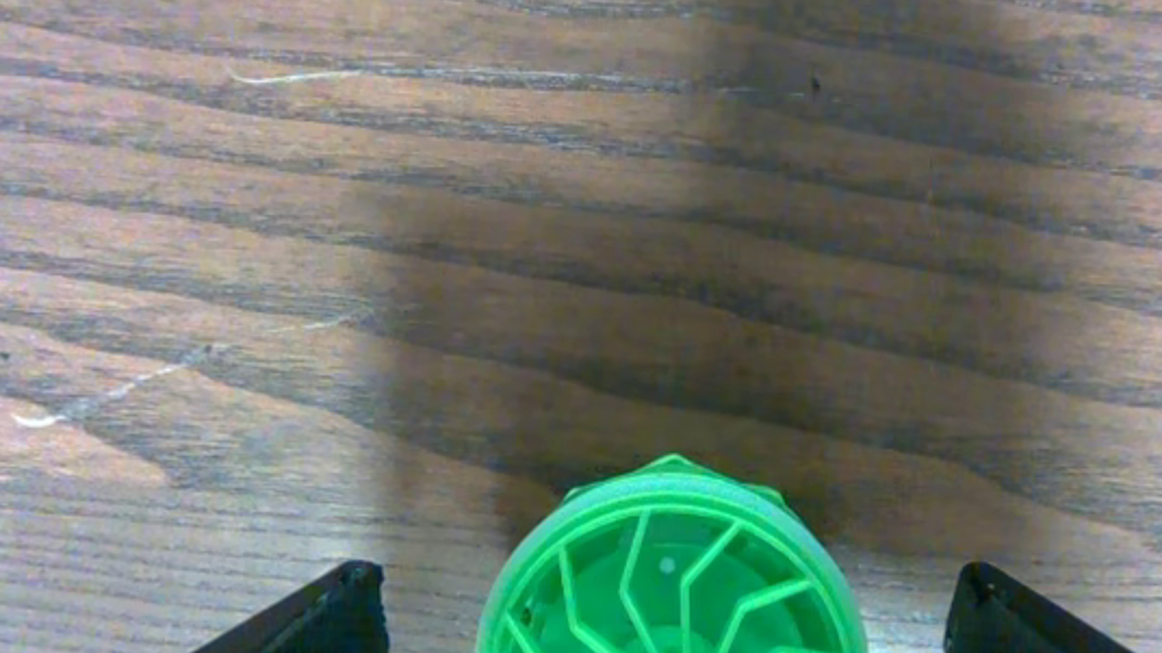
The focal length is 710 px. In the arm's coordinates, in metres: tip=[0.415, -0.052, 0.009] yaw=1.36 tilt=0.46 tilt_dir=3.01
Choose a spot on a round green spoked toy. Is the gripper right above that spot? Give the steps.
Round green spoked toy: pixel (673, 638)
Spot straight below the gripper: (648, 602)
Offset right in the image ≈ 0.003 m
Offset up in the image ≈ 0.000 m
Image right, in the arm's axes = (cos(yaw), sin(yaw)) = (cos(1.36), sin(1.36)) = (0.209, 0.978)
Image up, in the arm's axes = (-sin(yaw), cos(yaw)) = (-0.978, 0.209)
Move = offset right * image right + offset up * image up = 0.003 * (0.209, 0.978) + 0.000 * (-0.978, 0.209) = (0.001, 0.003) m
New position = tip + move = (0.415, -0.052) + (0.001, 0.003) = (0.416, -0.049) m
Distance to move = sqrt(0.001^2 + 0.003^2) = 0.003 m
Lined up (within 0.02 m)? 0.003 < 0.02, so yes
